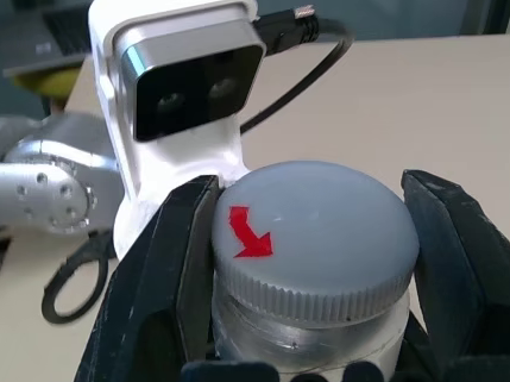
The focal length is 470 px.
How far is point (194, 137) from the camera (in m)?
0.170
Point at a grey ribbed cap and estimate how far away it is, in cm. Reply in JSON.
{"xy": [316, 227], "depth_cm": 10.8}
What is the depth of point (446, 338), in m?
0.092
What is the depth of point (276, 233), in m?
0.106
